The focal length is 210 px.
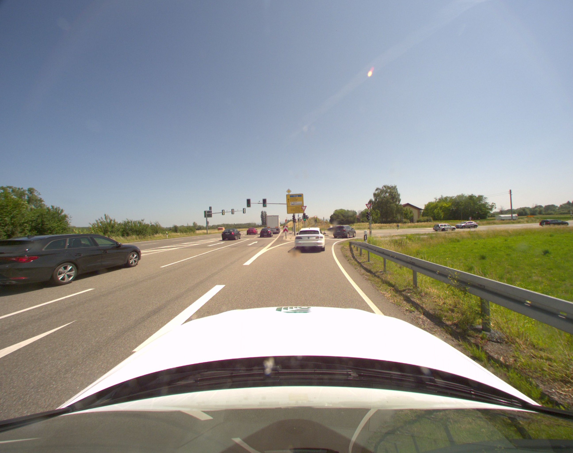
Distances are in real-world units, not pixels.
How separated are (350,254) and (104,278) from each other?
1036cm

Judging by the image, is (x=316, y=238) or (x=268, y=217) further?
(x=268, y=217)

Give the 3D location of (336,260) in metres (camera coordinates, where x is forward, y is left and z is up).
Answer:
(9.52, -2.05, -1.53)

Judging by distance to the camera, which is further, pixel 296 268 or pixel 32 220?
pixel 32 220

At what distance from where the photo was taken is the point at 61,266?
6.17 meters

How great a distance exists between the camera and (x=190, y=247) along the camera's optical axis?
56.8ft

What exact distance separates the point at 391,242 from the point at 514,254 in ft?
31.7

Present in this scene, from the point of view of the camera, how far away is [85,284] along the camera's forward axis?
6.24 metres

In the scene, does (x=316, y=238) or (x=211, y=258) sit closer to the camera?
(x=211, y=258)

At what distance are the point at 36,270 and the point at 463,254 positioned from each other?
86.0ft

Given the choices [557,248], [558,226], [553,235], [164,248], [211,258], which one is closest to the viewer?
[211,258]

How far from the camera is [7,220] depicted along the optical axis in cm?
1669

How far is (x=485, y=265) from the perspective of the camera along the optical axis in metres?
13.8

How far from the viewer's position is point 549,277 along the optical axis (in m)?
11.4

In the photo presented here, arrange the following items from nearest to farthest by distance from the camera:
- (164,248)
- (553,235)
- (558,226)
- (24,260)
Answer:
(24,260)
(164,248)
(553,235)
(558,226)

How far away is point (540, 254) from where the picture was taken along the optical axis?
59.2 feet

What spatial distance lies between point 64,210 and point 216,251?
1866 cm

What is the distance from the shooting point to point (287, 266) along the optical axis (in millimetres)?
8118

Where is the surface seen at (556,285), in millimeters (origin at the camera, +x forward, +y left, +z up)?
(10100, -12523, -2822)

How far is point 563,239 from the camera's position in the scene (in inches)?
982

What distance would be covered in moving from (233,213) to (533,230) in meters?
58.1

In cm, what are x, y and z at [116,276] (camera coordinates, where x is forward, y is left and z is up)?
(709, 576, -169)

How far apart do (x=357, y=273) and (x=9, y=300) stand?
8.72 m
